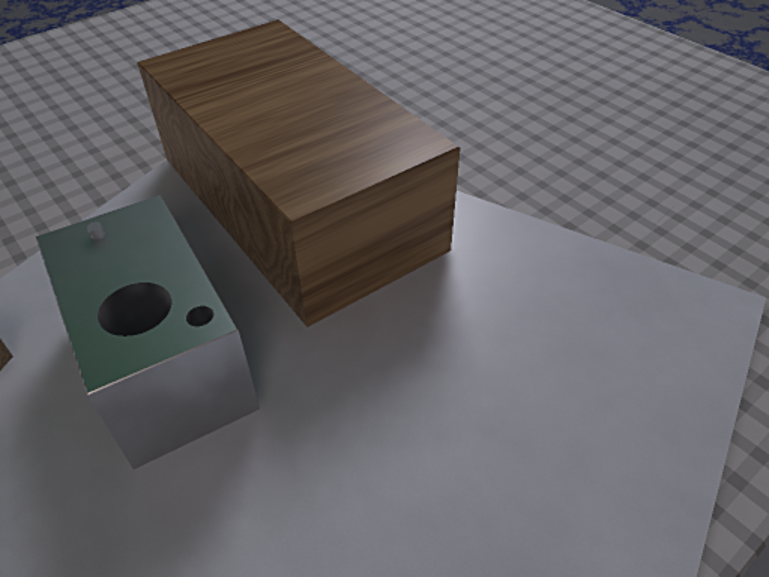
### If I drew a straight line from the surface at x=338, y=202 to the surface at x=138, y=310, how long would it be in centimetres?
11.4

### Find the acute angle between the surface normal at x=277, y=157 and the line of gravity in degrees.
0

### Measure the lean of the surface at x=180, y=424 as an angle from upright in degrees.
0

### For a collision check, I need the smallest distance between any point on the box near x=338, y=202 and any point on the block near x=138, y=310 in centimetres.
3.8

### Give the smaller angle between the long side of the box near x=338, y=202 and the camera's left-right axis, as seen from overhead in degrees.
54

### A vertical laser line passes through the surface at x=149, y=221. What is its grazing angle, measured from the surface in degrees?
90

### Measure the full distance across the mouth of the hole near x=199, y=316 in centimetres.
1.3

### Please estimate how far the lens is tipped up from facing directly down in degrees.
43

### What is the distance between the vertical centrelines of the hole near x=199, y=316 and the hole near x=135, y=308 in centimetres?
3.2

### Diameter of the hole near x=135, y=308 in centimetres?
3.3

